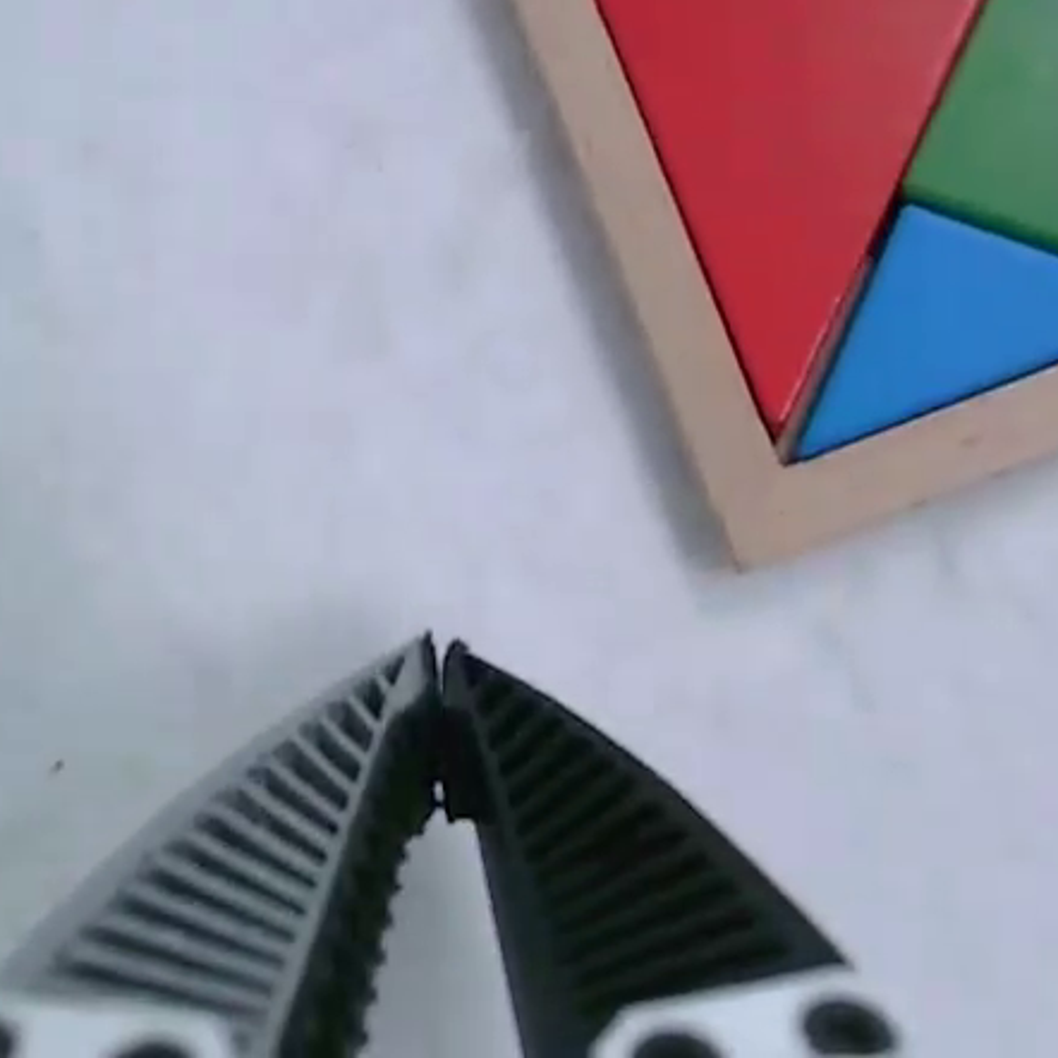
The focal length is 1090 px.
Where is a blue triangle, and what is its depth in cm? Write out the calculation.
Location: (965, 309)
Edge pixels: (928, 212), (995, 386)
Size in pixels = √((995 − 928)² + (386 − 212)²) = 186 px
True size ≈ 2.3 cm
Distance from the camera = focal length × true size ÷ size in pixels = 1090 × 2.3 ÷ 186 = 13.5 cm
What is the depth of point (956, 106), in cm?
13.7
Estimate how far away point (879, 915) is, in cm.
13.4
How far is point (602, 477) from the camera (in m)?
0.141
